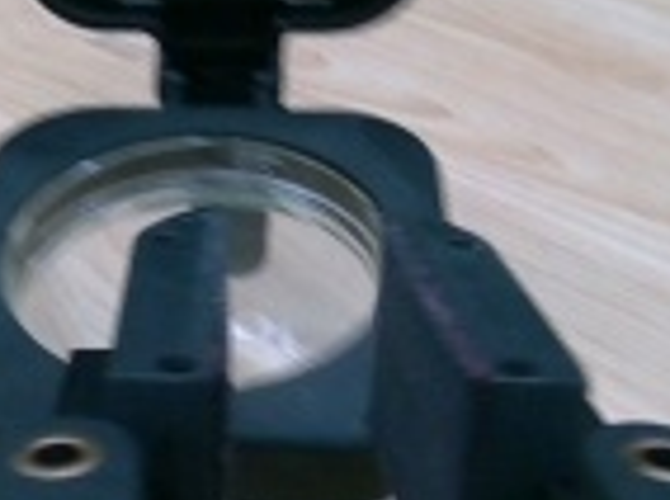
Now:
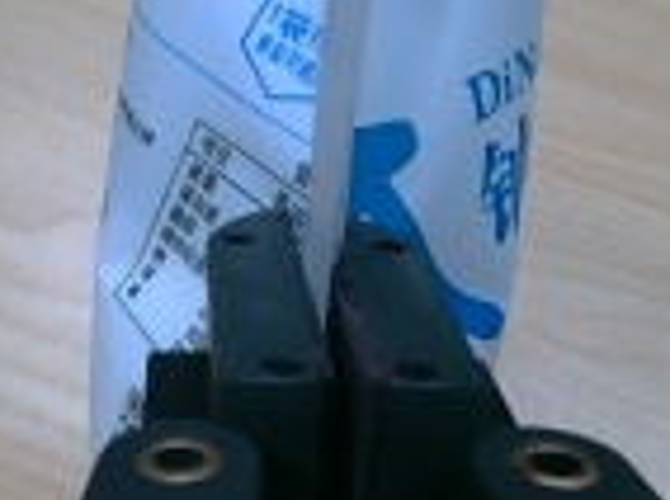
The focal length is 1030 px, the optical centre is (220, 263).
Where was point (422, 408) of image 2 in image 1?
on the gripper
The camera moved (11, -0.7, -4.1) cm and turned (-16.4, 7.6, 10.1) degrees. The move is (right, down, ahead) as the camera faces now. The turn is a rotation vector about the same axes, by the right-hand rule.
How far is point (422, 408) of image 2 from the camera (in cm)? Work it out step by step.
Same point in image 1: it moves with the camera, so can't triangulate
Depth ≈ 7.8 cm
